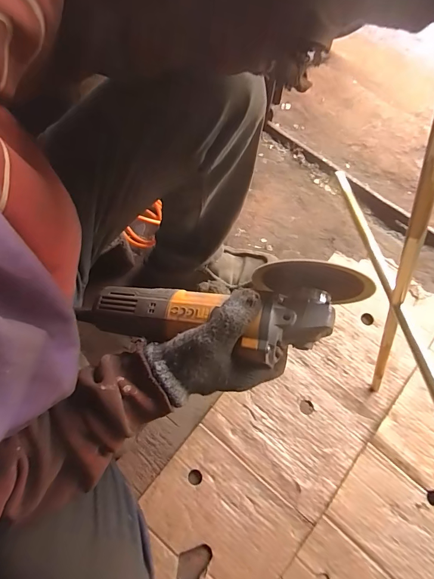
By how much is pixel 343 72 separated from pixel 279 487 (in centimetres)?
111.7

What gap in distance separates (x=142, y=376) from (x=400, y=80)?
4.892ft

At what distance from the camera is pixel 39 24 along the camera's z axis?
239 mm

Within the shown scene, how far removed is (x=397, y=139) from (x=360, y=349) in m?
0.619

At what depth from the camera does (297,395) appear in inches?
25.01

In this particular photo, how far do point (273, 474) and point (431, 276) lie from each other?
0.541 m

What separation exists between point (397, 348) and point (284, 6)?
618 mm

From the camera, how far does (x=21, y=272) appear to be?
0.223m

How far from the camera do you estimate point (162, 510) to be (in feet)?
1.827

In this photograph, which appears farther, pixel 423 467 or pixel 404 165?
pixel 404 165

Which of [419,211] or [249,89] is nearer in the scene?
[419,211]

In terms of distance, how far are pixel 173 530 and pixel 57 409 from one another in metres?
0.371

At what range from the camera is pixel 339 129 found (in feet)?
3.061

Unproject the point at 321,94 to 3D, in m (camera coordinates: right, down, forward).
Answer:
(0.296, -0.554, 0.980)

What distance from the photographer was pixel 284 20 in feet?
0.784

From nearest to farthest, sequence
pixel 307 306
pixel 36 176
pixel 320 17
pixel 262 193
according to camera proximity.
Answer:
1. pixel 320 17
2. pixel 36 176
3. pixel 307 306
4. pixel 262 193

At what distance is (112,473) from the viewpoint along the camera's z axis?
1.291 feet

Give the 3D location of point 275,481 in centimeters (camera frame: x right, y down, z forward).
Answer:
(9.9, 32.2, 57.8)

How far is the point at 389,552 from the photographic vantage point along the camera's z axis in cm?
53.7

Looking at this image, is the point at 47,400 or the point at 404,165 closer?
the point at 47,400

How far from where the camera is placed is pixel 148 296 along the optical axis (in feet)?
1.238

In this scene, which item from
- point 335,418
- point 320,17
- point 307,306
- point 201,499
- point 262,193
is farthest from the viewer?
point 262,193

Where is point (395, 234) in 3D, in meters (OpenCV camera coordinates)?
(0.421, -0.129, 0.811)
